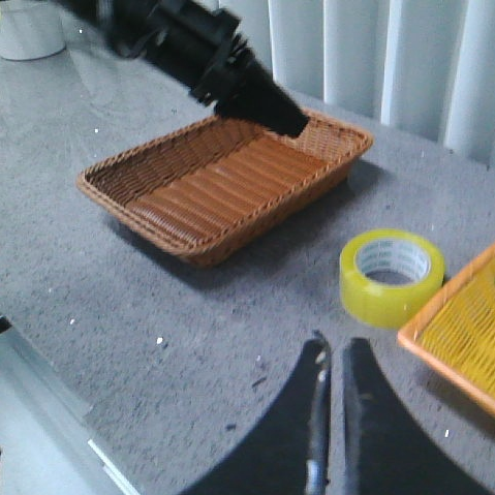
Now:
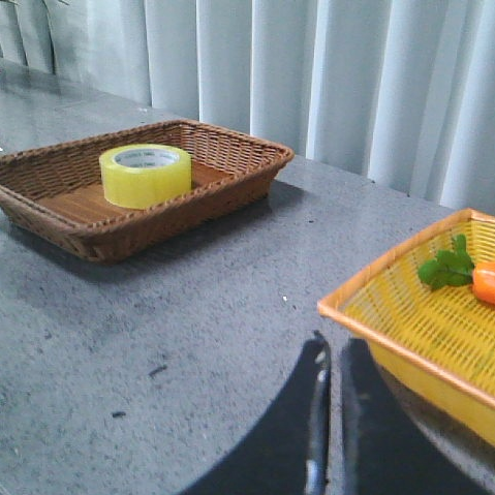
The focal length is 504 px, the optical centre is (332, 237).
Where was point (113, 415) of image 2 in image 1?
[227, 428]
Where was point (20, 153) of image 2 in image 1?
[119, 155]
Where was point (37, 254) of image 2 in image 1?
[146, 255]
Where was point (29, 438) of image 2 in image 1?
[164, 448]
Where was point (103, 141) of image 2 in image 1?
[190, 131]
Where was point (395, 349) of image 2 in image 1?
[471, 390]
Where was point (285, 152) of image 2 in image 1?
[364, 138]
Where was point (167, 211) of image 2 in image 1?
[257, 220]
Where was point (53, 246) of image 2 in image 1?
[157, 246]
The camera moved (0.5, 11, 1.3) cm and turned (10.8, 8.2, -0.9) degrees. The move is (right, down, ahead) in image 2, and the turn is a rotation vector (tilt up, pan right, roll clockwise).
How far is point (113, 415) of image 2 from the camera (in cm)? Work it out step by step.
In image 1: (227, 428)
Lens distortion: small
Without the rotation = (227, 428) rotated by (-10.8, -8.2, 0.9) degrees = (129, 556)
Parallax in y = 556 − 415 = 141 px
Pixels from centre = 556 − 237 = 319 px
Depth = (focal length × move down − pixels from centre × move ahead) / parallax = (504 × 11 − 319 × 1.3) / 141 = (5544 − 414.7) / 141 = 5129.3 / 141 = 36.4 cm
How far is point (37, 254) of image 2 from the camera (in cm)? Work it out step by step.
In image 1: (146, 255)
Lens distortion: small
Without the rotation = (146, 255) rotated by (-10.8, -8.2, 0.9) degrees = (51, 353)
Parallax in y = 353 − 254 = 99 px
Pixels from centre = 353 − 237 = 116 px
Depth = (focal length × move down − pixels from centre × move ahead) / parallax = (504 × 11 − 116 × 1.3) / 99 = (5544 − 150.8) / 99 = 5393.2 / 99 = 54.5 cm
